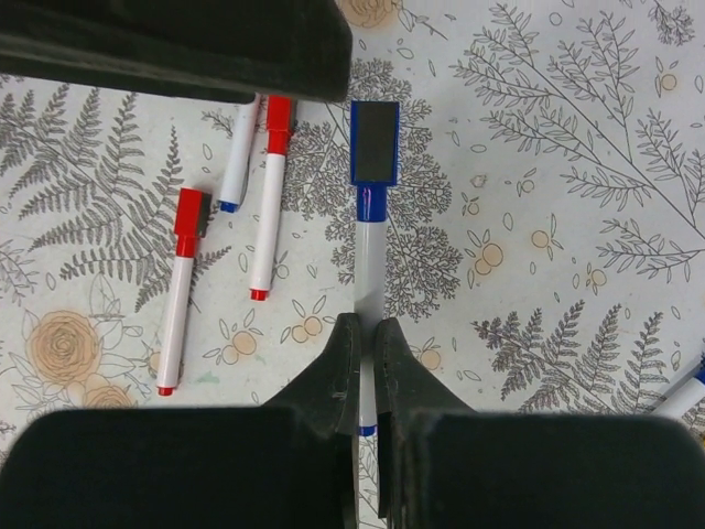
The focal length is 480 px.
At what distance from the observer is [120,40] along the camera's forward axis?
0.207 feet

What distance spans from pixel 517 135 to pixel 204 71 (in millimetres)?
192

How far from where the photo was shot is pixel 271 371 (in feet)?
0.801

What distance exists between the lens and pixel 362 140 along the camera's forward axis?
129 millimetres

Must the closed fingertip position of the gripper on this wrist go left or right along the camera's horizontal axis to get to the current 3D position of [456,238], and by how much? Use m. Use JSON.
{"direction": "right", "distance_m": 0.046}

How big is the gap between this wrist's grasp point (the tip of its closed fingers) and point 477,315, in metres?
0.100

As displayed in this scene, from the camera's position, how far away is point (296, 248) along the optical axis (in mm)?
242

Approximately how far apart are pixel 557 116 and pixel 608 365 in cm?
12.4

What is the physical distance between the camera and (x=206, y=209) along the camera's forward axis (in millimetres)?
243

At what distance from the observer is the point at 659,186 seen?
0.728 ft

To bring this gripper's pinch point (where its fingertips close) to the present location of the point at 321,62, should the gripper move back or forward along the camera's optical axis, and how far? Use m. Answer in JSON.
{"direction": "back", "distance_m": 0.068}

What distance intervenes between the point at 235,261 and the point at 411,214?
0.093 meters

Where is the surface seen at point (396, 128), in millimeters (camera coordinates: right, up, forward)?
(12, 37, 129)

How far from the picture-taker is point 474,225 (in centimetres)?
23.2

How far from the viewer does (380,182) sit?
0.131 meters

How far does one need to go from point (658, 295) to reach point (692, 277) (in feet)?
0.060

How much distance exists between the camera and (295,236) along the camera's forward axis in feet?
0.795

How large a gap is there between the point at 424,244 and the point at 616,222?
0.306 feet

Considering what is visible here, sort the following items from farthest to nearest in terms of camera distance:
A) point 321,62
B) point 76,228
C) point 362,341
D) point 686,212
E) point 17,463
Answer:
point 76,228
point 686,212
point 362,341
point 321,62
point 17,463

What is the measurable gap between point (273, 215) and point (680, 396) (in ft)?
0.695

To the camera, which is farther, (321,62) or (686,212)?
(686,212)

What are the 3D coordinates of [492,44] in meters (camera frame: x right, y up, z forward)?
(0.069, 0.108, 0.231)

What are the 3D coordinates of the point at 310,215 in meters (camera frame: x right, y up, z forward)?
(-0.021, 0.025, 0.241)

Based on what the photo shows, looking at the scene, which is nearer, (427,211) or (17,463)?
(17,463)

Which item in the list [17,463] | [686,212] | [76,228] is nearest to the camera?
[17,463]

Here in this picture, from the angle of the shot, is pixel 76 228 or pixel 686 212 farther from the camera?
pixel 76 228

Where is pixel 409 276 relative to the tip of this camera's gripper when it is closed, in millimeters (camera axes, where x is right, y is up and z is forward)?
(22, 14, 87)
